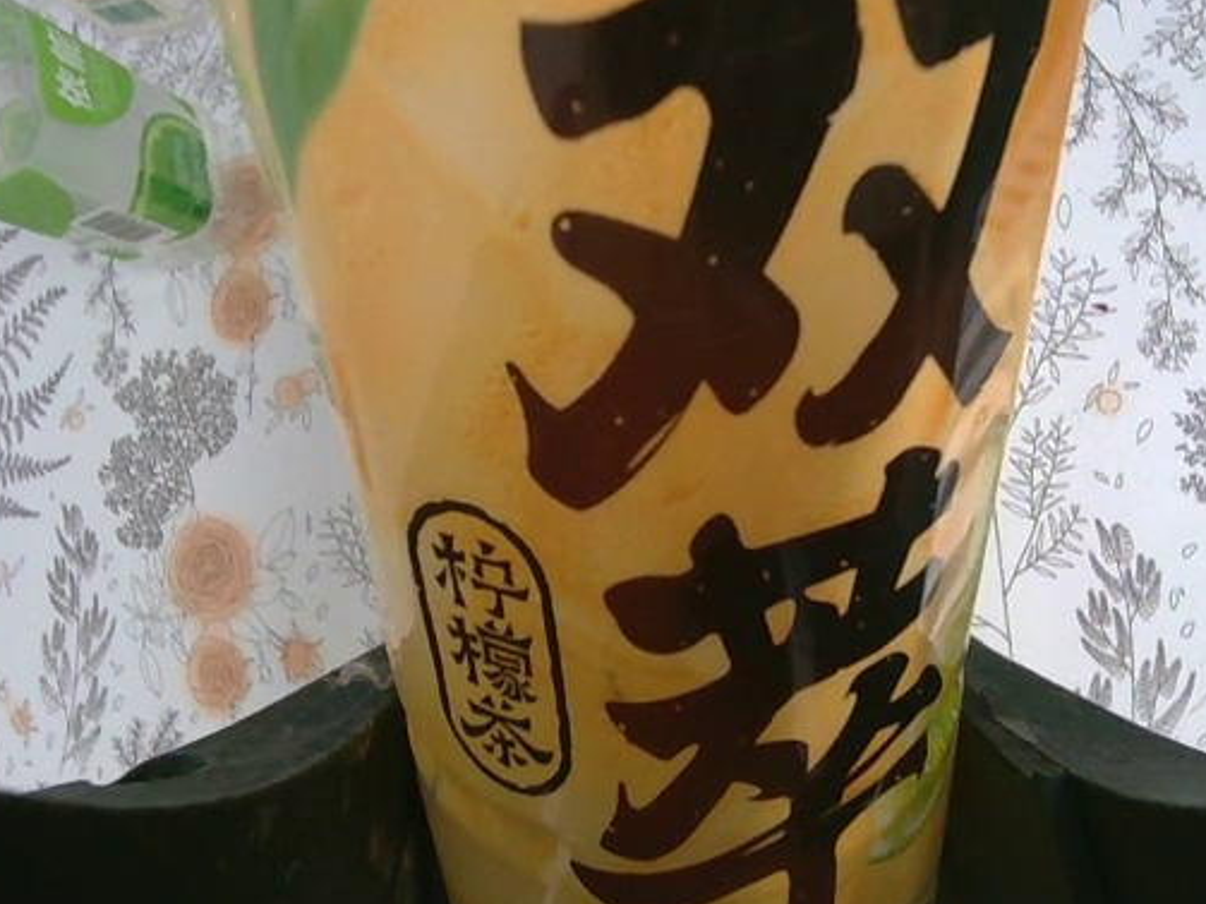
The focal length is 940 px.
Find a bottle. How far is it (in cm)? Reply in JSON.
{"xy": [58, 147], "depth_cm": 29.3}
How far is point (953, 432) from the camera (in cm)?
6.4
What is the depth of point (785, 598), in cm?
6.4
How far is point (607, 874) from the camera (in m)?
0.07
